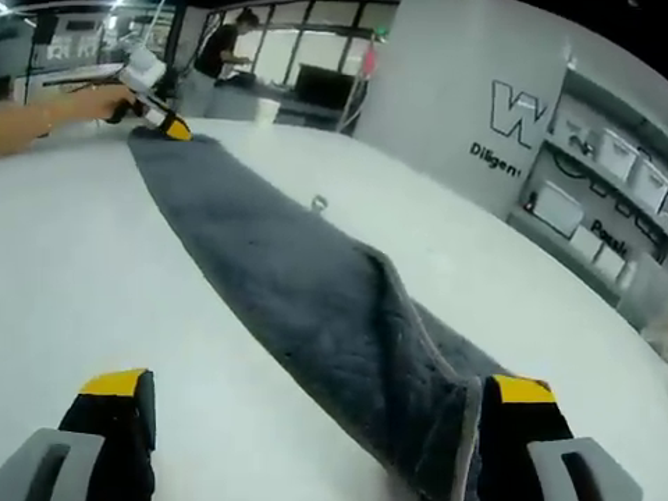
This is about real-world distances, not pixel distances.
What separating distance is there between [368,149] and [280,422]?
104.3 cm

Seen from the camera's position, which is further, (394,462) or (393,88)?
(393,88)

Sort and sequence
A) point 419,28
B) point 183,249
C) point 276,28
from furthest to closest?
point 276,28 > point 419,28 > point 183,249

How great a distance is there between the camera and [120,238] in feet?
0.729

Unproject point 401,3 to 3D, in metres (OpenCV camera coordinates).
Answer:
(0.735, -2.418, 2.093)

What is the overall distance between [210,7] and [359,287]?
725.0 centimetres

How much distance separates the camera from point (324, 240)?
1.071ft

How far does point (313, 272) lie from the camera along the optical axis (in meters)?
0.270

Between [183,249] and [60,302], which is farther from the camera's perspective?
[183,249]

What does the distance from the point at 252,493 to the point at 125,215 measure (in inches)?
11.15

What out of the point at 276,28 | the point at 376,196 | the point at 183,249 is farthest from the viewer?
the point at 276,28

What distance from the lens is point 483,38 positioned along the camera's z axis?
1877 mm

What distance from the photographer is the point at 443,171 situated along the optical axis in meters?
2.517

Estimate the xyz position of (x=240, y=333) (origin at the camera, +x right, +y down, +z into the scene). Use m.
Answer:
(-0.065, 0.059, 0.195)

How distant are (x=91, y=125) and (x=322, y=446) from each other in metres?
0.739

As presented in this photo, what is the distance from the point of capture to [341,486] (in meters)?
0.124

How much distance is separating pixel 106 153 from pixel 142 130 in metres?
0.161

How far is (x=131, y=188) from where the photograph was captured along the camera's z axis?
301 mm

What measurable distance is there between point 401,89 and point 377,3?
1738mm

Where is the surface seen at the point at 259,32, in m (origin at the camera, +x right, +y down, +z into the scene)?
(-1.244, -3.902, 4.089)

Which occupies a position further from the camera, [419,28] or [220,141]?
[419,28]

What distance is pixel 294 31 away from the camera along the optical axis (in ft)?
12.115

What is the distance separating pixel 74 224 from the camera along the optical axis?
20.7cm
